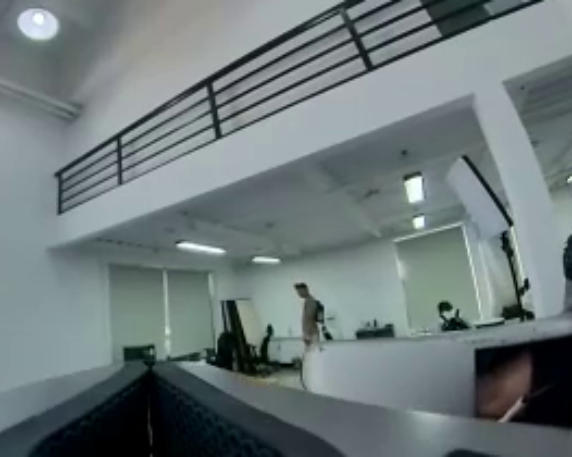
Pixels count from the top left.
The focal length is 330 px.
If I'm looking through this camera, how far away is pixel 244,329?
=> Around 6.57 metres.
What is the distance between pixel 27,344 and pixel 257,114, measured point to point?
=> Around 3.87 metres.
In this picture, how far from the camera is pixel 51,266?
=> Around 3.66 metres.
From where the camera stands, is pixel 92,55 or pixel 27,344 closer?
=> Pixel 27,344.
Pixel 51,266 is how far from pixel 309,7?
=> Around 4.37 metres.
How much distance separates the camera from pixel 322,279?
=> Around 6.84 metres.
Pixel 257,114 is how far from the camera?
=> Around 2.84 metres.
